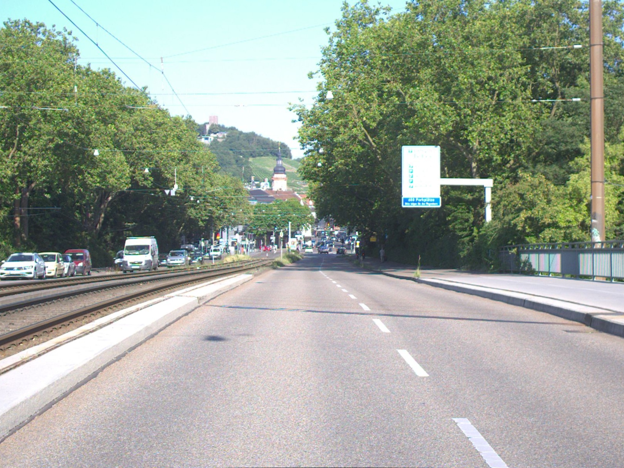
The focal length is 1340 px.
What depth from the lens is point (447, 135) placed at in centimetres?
7621

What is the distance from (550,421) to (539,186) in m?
48.9

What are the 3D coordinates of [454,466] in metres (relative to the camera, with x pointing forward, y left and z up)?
(8.34, -0.89, -1.44)

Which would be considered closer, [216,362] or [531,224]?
[216,362]

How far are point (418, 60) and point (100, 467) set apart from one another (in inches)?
2531

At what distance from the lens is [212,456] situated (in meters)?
8.59

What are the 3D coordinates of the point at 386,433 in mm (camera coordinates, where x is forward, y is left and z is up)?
(9553, -531, -1418)

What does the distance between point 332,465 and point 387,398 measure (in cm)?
332

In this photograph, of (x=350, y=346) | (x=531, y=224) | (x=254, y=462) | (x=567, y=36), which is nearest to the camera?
(x=254, y=462)

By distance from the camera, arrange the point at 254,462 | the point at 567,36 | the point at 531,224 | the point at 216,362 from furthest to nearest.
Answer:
the point at 567,36, the point at 531,224, the point at 216,362, the point at 254,462

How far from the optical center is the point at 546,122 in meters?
66.6

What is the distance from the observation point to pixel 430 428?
9.91 m

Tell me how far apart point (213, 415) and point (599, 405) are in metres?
3.30

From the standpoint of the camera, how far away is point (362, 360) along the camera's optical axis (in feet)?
49.1

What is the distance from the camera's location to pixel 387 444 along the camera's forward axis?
913 cm

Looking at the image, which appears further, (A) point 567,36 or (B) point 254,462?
(A) point 567,36

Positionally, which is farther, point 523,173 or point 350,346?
point 523,173

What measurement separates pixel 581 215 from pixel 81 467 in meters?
47.0

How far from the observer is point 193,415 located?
10.4 m

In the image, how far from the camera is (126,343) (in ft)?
49.3

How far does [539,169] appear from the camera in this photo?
2428 inches

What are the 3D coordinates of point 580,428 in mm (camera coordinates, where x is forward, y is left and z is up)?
(10074, -2030, -1453)

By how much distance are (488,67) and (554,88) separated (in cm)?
971
